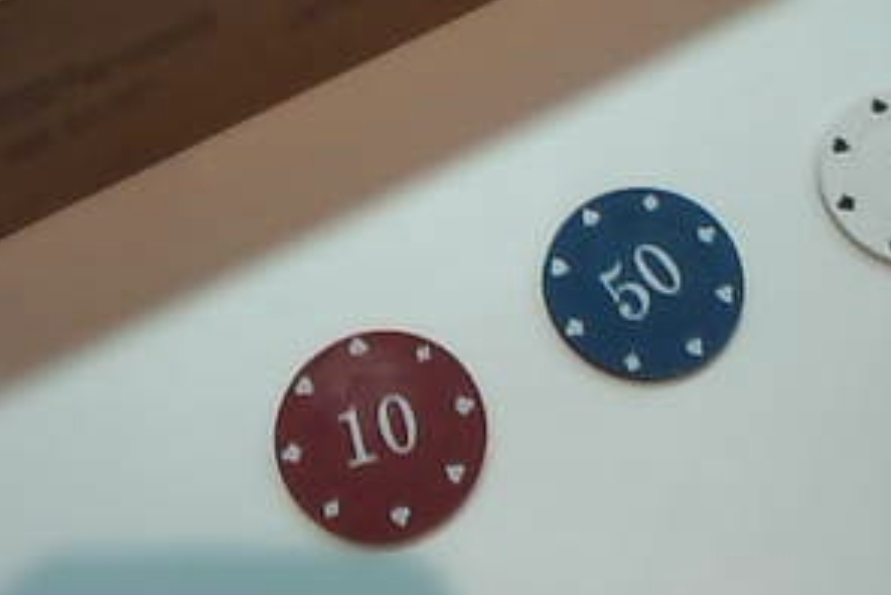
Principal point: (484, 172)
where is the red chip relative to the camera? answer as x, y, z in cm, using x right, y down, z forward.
(-1.9, 4.5, 25.2)

